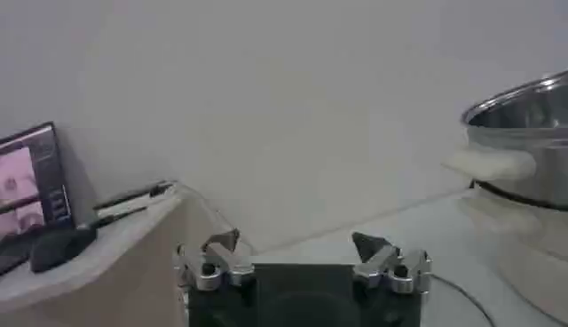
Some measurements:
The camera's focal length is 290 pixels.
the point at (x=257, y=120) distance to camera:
642 mm
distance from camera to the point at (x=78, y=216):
741 mm
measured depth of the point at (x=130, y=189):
709 mm
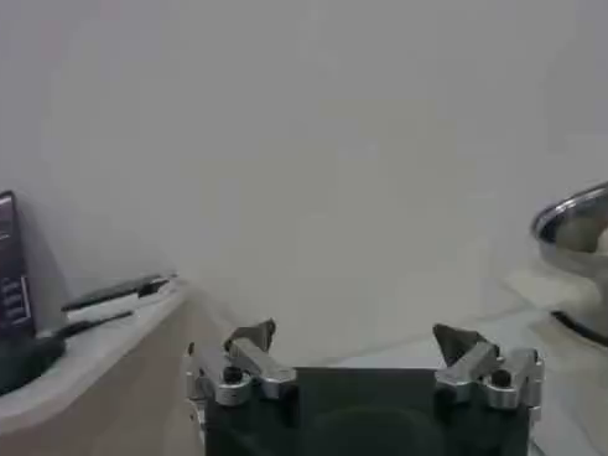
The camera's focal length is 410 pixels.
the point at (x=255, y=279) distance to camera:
727 mm
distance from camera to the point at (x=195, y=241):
729 mm
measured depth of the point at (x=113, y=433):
836 mm
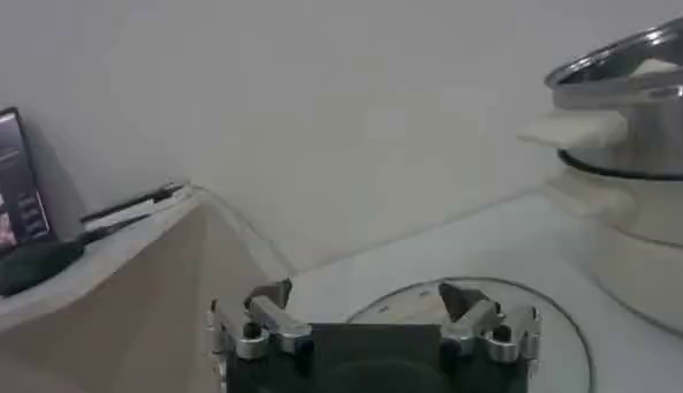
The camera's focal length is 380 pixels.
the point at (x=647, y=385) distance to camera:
284 mm
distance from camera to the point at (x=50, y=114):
673 mm
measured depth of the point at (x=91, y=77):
649 mm
